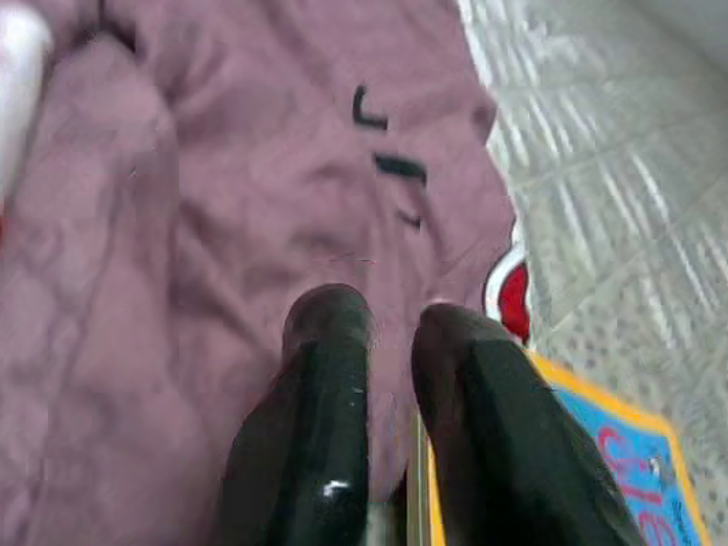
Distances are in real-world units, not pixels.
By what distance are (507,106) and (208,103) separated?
377mm

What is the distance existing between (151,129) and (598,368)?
280mm

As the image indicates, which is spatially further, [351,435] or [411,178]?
[411,178]

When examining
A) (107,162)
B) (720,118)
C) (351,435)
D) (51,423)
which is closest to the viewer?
(351,435)

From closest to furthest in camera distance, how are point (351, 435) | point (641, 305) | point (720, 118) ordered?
point (351, 435)
point (641, 305)
point (720, 118)

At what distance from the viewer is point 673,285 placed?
43.1cm

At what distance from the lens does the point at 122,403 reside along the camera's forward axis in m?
0.090

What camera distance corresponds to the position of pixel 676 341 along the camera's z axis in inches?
14.98

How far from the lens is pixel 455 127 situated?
1.067 feet

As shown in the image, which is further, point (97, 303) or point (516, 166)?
point (516, 166)

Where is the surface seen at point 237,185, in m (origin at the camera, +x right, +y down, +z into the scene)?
(-0.031, -0.022, 0.137)

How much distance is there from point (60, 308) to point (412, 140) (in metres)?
0.230

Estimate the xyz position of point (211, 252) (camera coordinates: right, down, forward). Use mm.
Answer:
(-33, -4, 120)

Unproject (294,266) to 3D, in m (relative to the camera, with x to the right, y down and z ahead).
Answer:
(-0.017, -0.002, 0.140)

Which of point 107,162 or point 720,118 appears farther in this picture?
point 720,118

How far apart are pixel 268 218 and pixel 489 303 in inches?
5.47

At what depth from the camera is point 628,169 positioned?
0.534m

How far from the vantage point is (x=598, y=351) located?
1.073ft

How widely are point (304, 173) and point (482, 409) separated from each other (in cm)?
10.7

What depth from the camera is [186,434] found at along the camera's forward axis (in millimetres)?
95

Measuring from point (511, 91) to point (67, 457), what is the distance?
0.487m

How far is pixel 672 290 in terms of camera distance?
423 mm

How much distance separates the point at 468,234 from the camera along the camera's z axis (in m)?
0.266
